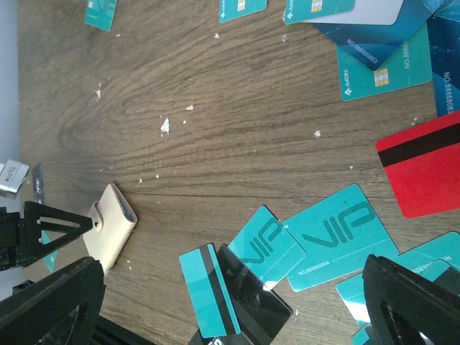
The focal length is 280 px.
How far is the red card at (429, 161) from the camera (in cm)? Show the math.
Actual span ≈ 5.4 cm
Endpoints: (416, 126), (448, 210)
Span in the image = √((448 - 416)² + (210 - 126)²) = 90 px
Distance = focal length × actual span / span in the image = 280 × 5.4 / 90 = 16.8 cm
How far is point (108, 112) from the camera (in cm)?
39.6
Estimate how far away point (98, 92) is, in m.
0.411
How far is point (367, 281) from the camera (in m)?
0.092
